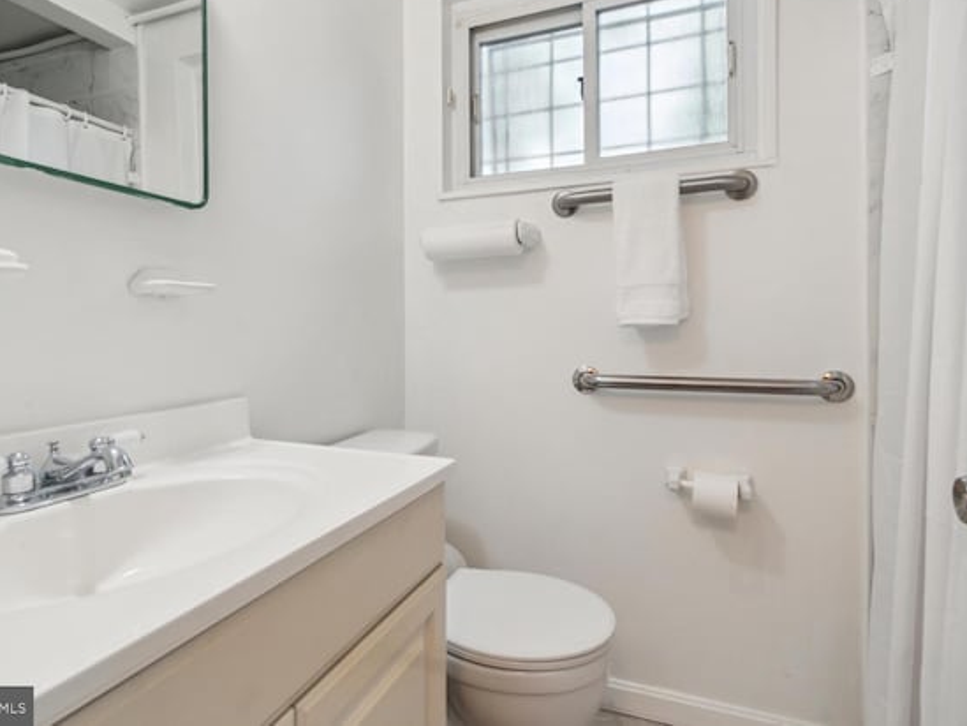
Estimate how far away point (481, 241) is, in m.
1.477
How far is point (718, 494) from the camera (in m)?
1.280
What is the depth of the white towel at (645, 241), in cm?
133.4
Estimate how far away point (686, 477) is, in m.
1.347
